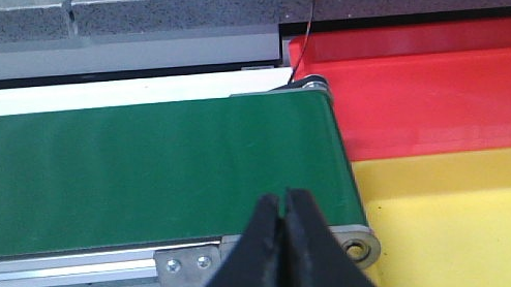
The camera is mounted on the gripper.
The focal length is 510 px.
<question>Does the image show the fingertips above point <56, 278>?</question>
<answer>Yes.</answer>
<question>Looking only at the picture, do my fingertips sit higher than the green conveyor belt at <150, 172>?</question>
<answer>No.</answer>
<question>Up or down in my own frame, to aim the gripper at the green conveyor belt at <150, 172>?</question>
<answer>Down.</answer>
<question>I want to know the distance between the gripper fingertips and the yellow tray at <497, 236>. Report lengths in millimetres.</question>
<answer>270 mm.</answer>
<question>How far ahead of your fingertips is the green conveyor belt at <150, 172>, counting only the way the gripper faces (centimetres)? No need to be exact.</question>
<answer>18 cm.</answer>
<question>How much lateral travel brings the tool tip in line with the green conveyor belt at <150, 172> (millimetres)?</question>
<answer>Left 83 mm.</answer>
